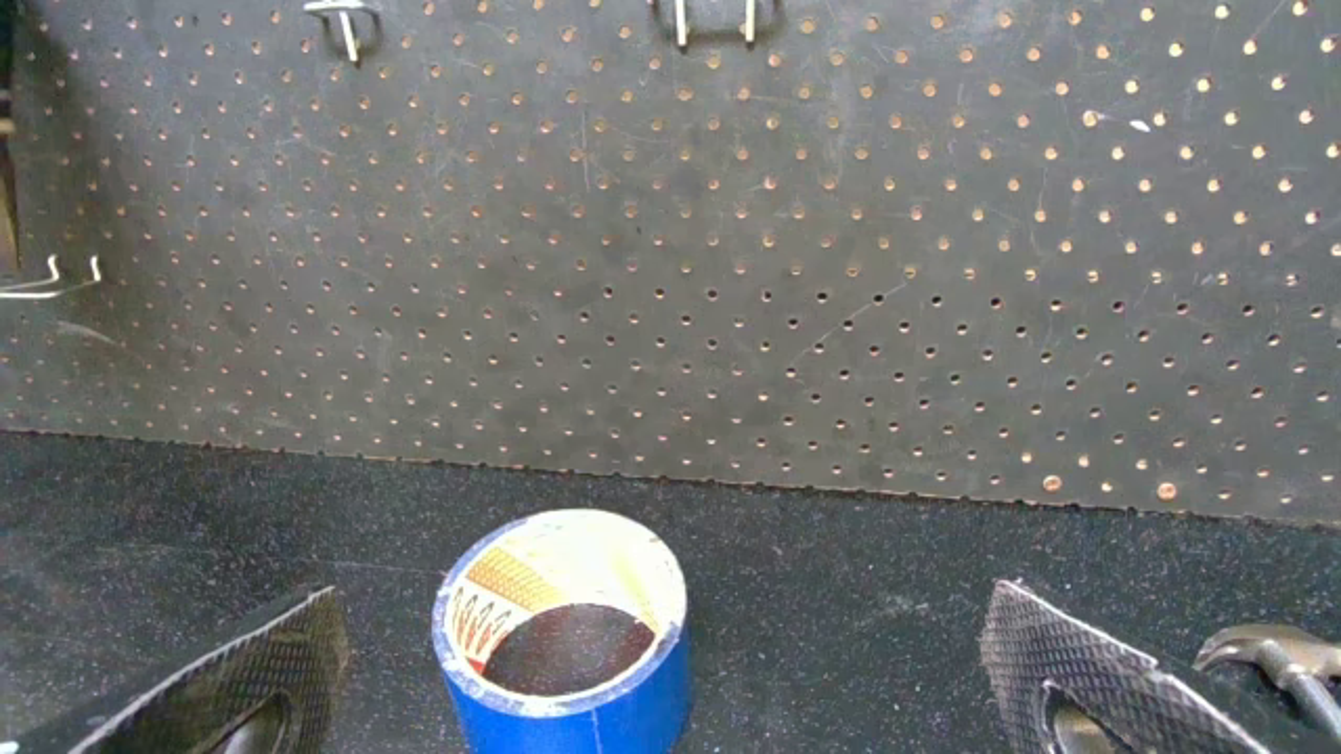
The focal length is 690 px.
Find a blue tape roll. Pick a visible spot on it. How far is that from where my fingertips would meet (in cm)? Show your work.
Where the fingertips would meet: pixel (669, 594), depth ≈ 9.9 cm
Blue tape roll: pixel (621, 719), depth ≈ 20.7 cm
Ahead = object depth − fingertip depth = 20.7 − 9.9 = 10.8 cm
Right of the fingertips ≈ -1.4 cm
Down from the fingertips ≈ 7.1 cm
Straight-line distance = √(ahead² + right² + down²) = √(10.8² + (-1.4)² + 7.1²) = 13.0 cm
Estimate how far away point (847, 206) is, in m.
0.298
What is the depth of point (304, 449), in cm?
40.5
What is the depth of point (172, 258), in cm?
37.3
